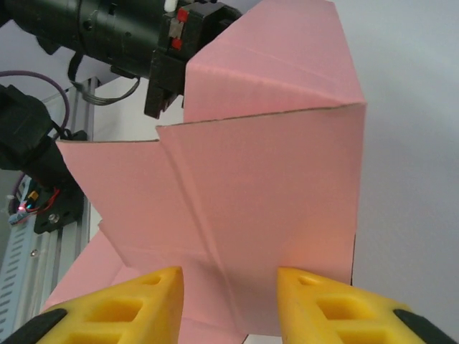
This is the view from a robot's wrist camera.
The Euclidean distance from the gripper fingertips to the paper box located at (244, 190) is 3.3 cm.
